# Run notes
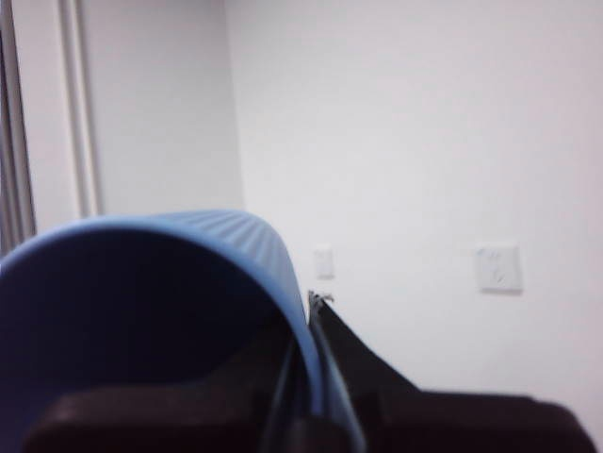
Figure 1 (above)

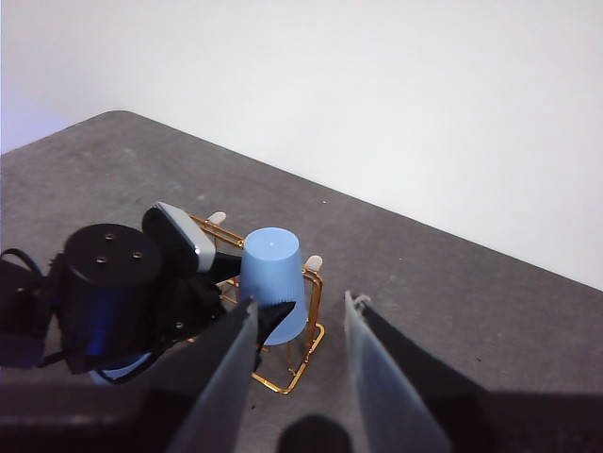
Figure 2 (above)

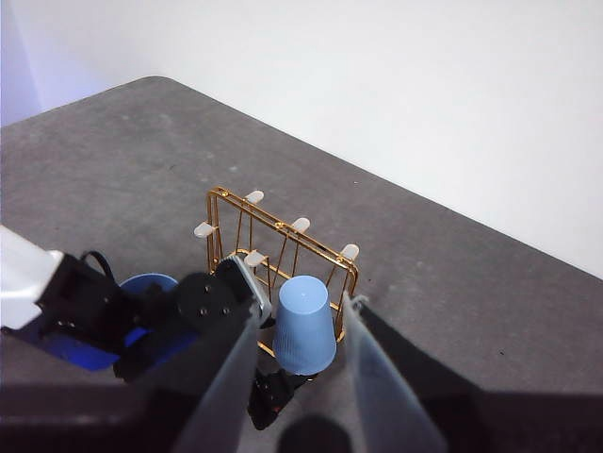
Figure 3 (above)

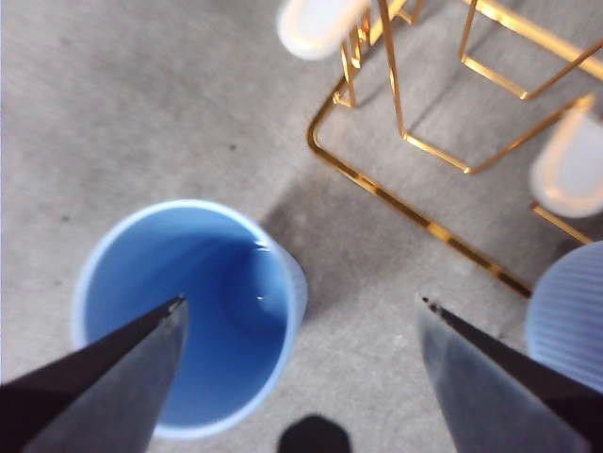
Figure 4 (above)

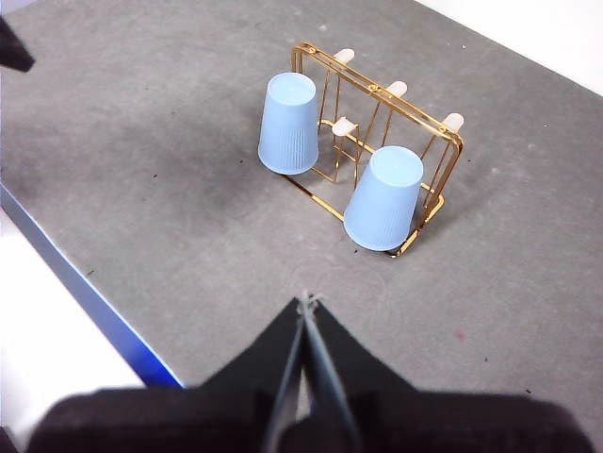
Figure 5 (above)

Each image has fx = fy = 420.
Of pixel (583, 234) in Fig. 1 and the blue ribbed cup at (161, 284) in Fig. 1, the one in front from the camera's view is the blue ribbed cup at (161, 284) in Fig. 1.
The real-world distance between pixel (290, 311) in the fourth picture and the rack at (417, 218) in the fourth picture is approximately twelve centimetres.
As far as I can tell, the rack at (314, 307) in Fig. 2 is fifty-five centimetres from the camera.
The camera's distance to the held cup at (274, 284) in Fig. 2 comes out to thirty-three centimetres.
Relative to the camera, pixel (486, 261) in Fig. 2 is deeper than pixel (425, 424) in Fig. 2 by seventy-six centimetres.
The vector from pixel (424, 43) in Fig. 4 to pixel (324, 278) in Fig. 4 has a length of fifteen centimetres.
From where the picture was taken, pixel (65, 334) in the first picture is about thirteen centimetres away.
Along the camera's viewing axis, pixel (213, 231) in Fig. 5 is fifty-five centimetres out.
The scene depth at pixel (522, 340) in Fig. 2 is sixty-nine centimetres.
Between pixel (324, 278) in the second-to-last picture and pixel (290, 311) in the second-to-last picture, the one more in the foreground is pixel (290, 311) in the second-to-last picture.
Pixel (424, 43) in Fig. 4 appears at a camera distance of twenty-five centimetres.
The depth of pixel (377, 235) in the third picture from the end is seventy-nine centimetres.
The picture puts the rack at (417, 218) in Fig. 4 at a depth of twenty-five centimetres.
